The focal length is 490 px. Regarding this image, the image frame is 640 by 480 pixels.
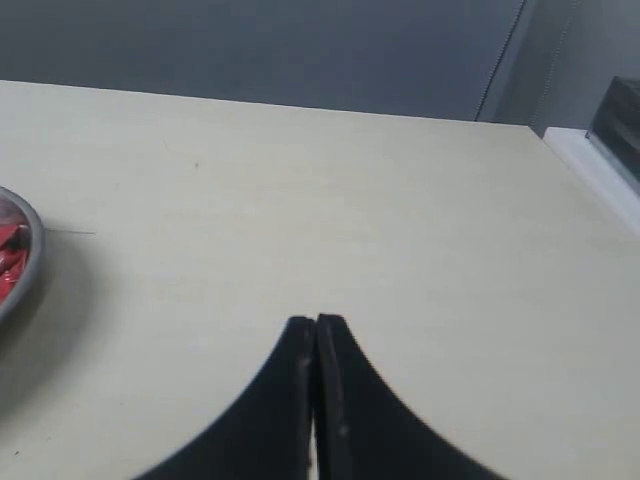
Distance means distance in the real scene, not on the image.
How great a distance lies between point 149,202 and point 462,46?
2.381 feet

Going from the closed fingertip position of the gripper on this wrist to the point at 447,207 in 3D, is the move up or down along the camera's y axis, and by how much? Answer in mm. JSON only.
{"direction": "up", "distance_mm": 44}

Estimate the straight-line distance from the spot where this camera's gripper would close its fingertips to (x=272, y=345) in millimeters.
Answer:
222

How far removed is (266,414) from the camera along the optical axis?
0.075 metres

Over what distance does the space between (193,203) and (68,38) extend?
0.561 meters

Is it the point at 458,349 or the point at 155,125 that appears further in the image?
the point at 155,125

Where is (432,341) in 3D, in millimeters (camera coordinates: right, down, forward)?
(82, 87, 352)

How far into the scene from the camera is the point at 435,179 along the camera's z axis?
0.540 m

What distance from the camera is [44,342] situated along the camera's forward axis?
315 mm

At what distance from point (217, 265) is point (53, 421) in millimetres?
154

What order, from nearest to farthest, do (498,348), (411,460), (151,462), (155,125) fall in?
(411,460) → (151,462) → (498,348) → (155,125)

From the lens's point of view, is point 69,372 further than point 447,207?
No

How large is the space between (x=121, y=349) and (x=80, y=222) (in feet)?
0.481

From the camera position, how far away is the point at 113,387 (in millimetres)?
295

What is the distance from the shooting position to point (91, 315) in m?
0.337

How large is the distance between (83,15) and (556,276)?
2.627 feet

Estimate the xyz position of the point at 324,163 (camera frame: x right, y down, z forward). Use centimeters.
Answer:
(0.7, -6.2, 54.4)

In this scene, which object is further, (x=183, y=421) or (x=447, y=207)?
(x=447, y=207)

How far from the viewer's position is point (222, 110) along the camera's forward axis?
625 millimetres

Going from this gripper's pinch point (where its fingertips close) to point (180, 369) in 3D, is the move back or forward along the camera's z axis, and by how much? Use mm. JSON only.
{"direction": "forward", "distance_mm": 190}

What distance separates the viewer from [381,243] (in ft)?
1.436

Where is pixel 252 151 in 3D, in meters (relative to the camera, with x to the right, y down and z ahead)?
(-0.073, -0.075, 0.547)

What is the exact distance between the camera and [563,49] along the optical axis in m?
0.960

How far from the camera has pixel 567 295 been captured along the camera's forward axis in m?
0.409

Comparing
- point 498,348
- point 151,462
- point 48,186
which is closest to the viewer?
point 151,462

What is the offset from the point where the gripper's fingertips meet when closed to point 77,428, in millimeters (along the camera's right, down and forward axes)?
(-131, 83, 153)

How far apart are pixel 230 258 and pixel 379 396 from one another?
0.329 metres
